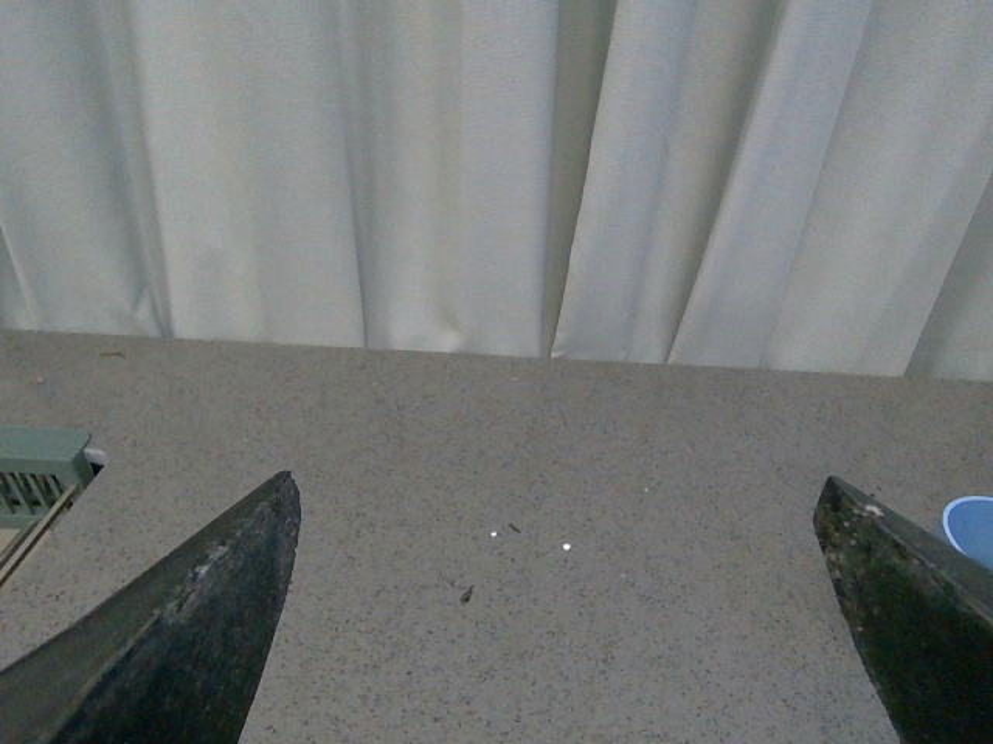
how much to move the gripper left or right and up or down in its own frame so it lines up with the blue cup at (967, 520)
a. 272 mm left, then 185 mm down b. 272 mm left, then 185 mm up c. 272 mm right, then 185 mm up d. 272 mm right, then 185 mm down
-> d
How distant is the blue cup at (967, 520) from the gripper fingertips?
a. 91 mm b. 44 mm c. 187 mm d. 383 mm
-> d
